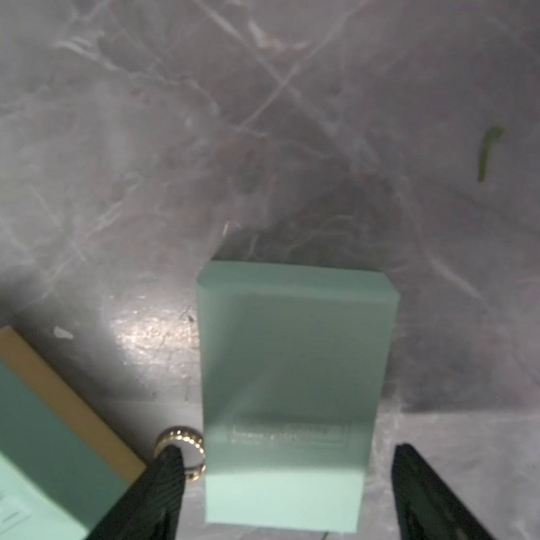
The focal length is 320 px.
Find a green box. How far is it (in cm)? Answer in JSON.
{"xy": [291, 405], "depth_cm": 8.7}
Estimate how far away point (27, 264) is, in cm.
9.8
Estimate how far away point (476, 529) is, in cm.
6.6
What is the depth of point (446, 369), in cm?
10.4
